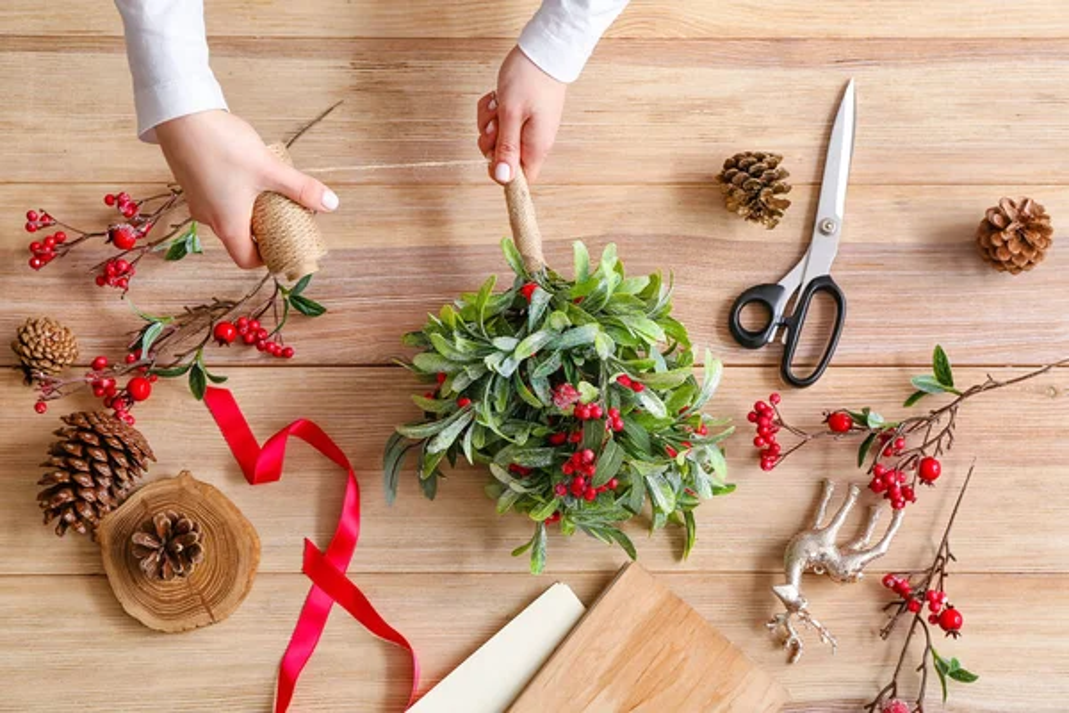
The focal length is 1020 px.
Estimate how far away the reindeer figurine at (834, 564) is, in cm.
110.3
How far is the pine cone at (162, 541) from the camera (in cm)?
107.1
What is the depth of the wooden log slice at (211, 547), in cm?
109.8
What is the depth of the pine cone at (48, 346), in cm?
109.6
